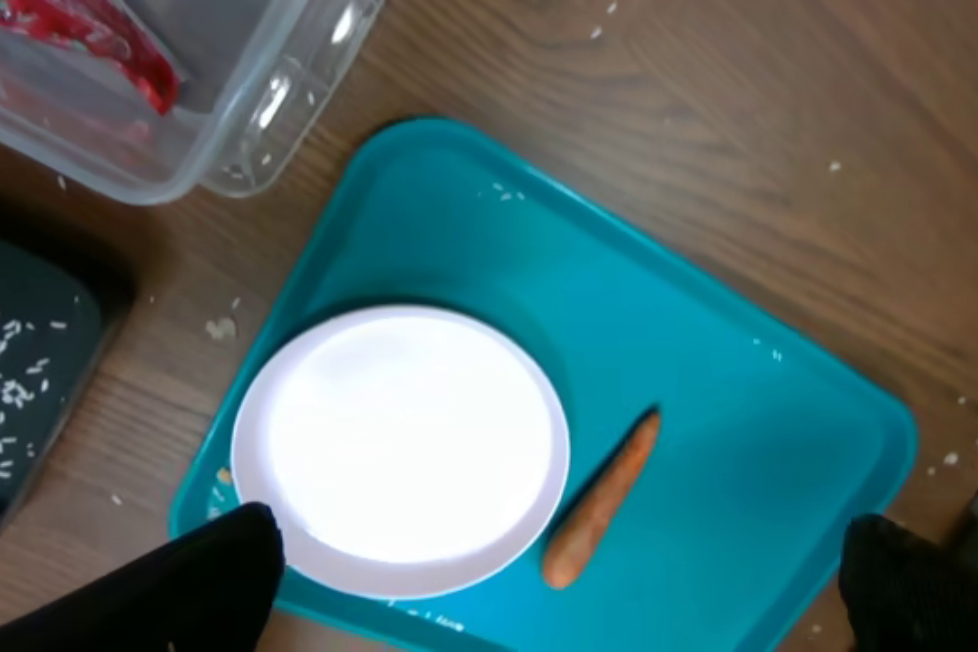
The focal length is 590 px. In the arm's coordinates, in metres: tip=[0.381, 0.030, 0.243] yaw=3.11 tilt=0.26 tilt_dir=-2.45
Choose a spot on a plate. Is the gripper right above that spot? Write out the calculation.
Plate: pixel (402, 450)
Where the gripper would land: (476, 265)
Error right in the picture ≈ -0.047 m
Error up in the picture ≈ -0.108 m
Picture right, in the arm's axes = (cos(yaw), sin(yaw)) = (cos(3.11), sin(3.11)) = (-1.000, 0.032)
Picture up, in the arm's axes = (-sin(yaw), cos(yaw)) = (-0.032, -1.000)
Move = error right · picture right + error up · picture up = -0.047 · (-1.000, 0.032) + (-0.108) · (-0.032, -1.000) = (0.050, 0.106) m
Target = tip + move = (0.381, 0.030) + (0.050, 0.106) = (0.431, 0.136) m
Length of the move = √(0.050² + 0.106²) = 0.117 m
Lined up (within 0.02 m)? 0.117 ≥ 0.02, so no
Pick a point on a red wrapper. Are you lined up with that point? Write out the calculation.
Red wrapper: pixel (127, 55)
Where the gripper would land: (476, 265)
Error right in the picture ≈ -0.142 m
Error up in the picture ≈ 0.098 m
Picture right, in the arm's axes = (cos(yaw), sin(yaw)) = (cos(3.11), sin(3.11)) = (-1.000, 0.032)
Picture up, in the arm's axes = (-sin(yaw), cos(yaw)) = (-0.032, -1.000)
Move = error right · picture right + error up · picture up = -0.142 · (-1.000, 0.032) + 0.098 · (-0.032, -1.000) = (0.139, -0.103) m
Target = tip + move = (0.381, 0.030) + (0.139, -0.103) = (0.520, -0.073) m
Length of the move = √(0.139² + (-0.103)²) = 0.173 m
Lined up (within 0.02 m)? 0.173 ≥ 0.02, so no
